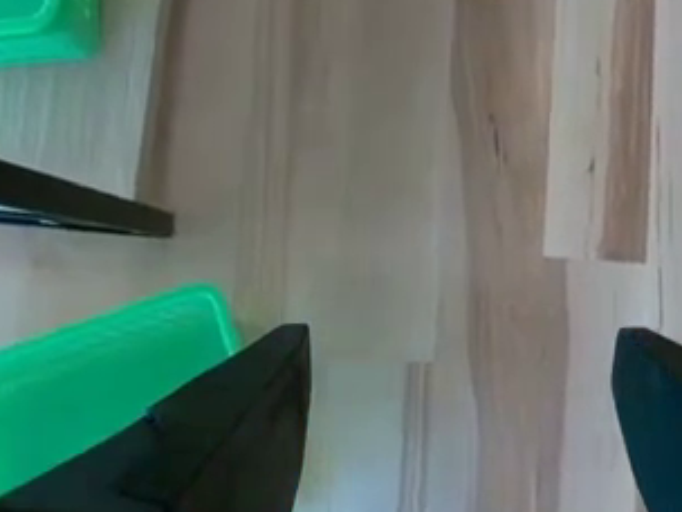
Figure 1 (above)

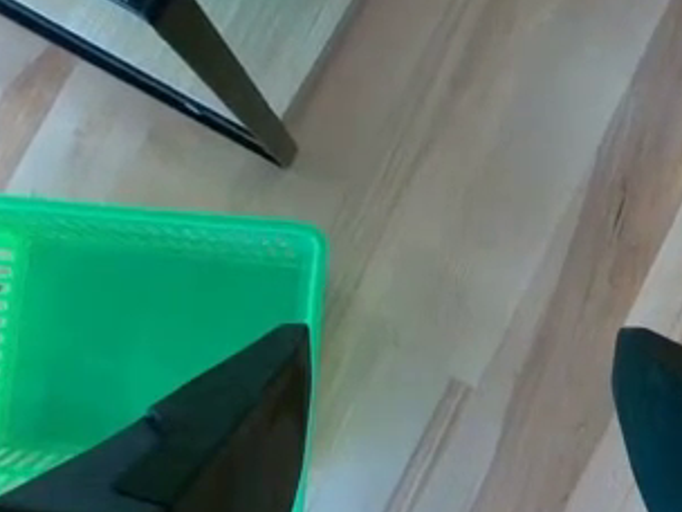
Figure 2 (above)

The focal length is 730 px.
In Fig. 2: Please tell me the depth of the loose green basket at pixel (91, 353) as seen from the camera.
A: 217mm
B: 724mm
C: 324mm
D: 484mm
C
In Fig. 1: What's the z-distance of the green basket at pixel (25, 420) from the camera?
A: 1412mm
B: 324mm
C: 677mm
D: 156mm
B
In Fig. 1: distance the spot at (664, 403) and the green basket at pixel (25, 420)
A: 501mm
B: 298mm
B
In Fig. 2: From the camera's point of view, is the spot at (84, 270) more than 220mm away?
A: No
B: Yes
B
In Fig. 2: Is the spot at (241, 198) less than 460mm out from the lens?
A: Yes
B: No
A
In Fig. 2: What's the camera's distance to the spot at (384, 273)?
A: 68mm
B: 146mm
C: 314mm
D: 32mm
C
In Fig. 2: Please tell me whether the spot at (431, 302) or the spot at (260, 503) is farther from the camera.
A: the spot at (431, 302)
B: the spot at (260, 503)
A
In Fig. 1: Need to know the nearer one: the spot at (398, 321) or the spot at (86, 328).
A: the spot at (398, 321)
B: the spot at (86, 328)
B
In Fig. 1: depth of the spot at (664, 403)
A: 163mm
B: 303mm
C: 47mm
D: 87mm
D
